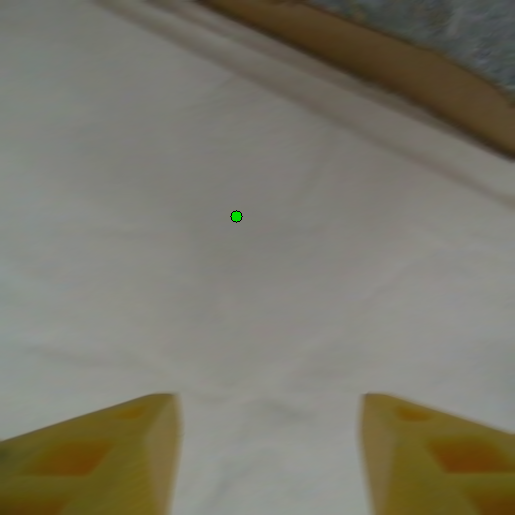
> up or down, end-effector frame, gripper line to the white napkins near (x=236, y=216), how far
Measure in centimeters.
3.2 centimetres up
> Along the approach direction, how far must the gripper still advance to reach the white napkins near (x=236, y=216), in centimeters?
4.1 centimetres
